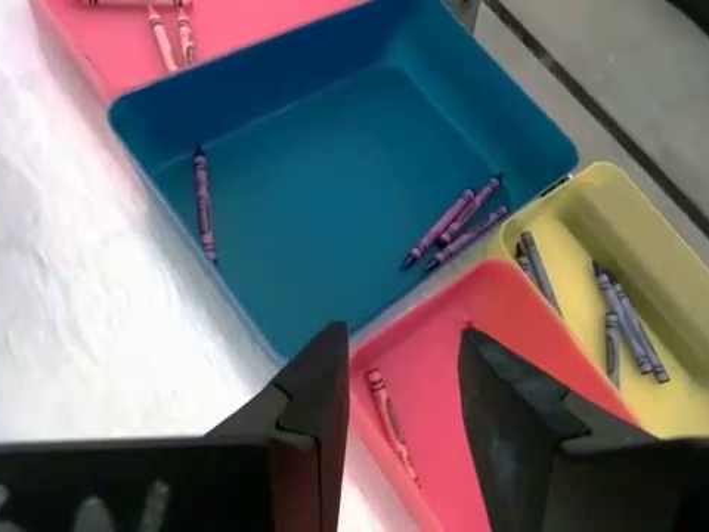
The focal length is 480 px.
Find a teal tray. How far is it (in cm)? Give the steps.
Pixel: (328, 163)
Edges: (270, 40), (433, 260)
Apparent span = √((433 - 270)² + (260 - 40)²) = 274 px
Actual span ≈ 18.8 cm
Depth = focal length · actual span / apparent span = 480 · 18.8 / 274 = 32.9 cm
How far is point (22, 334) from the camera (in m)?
0.266
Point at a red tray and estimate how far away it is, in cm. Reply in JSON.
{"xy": [436, 387], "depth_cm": 30.7}
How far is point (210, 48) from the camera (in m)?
0.374
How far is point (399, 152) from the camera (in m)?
0.379
